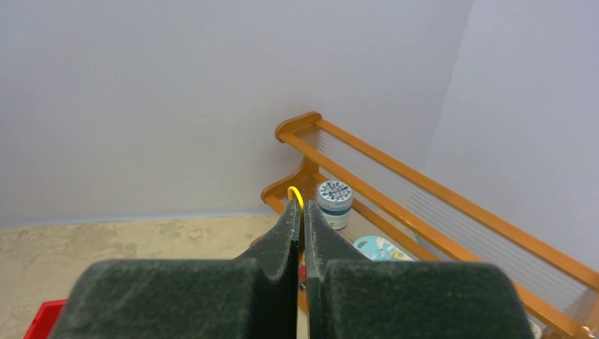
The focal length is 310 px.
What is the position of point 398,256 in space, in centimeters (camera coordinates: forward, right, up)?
(51.8, 15.8, -13.8)

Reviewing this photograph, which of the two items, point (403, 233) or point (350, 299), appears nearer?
point (350, 299)

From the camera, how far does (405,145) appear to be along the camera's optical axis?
72.7 cm

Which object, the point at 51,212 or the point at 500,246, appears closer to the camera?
the point at 500,246

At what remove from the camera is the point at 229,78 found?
0.590 metres

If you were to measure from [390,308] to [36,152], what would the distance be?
85.6 cm

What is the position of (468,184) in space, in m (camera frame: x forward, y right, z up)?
(0.609, 0.326, -0.020)

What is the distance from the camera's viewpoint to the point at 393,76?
62.0 centimetres

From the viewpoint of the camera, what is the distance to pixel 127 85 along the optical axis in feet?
1.908

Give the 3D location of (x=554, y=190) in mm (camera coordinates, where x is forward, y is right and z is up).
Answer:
(428, 351, -22)

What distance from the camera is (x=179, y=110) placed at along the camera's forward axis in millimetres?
621

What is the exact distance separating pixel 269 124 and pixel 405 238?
0.355 metres

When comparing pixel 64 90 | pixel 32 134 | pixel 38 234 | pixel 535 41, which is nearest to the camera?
pixel 535 41

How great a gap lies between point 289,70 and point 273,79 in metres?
0.035

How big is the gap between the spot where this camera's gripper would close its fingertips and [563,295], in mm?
379

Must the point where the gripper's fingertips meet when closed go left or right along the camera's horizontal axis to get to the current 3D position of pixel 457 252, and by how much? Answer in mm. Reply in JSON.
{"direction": "right", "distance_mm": 181}

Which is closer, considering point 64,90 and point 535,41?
point 535,41

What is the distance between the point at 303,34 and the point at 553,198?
474 millimetres

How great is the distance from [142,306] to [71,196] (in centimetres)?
88.7

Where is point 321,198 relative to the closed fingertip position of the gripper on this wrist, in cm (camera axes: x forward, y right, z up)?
(38.8, 2.9, -2.7)

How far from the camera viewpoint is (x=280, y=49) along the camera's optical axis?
1.859 feet

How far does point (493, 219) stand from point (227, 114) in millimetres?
507

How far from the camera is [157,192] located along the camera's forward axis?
2.442 feet

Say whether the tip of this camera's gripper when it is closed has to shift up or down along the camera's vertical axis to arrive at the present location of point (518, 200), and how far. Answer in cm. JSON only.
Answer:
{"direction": "down", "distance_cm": 2.6}

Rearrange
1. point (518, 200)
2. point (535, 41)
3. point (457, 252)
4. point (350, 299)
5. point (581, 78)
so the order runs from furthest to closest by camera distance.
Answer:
point (518, 200) > point (535, 41) > point (581, 78) > point (457, 252) > point (350, 299)

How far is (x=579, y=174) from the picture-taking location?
0.391 metres

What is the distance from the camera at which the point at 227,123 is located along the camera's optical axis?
25.58 inches
